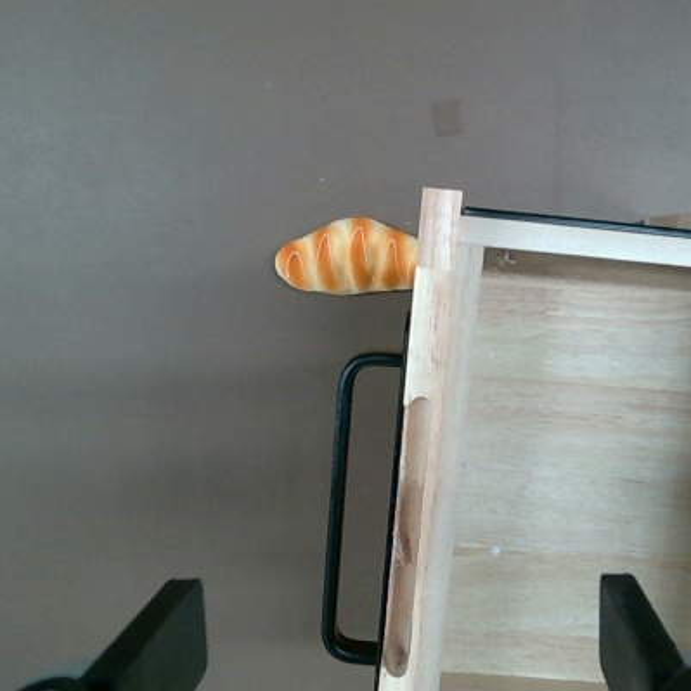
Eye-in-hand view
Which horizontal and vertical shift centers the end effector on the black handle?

Left 3.3 cm, down 15.0 cm.

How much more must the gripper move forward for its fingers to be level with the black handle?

18.0 cm.

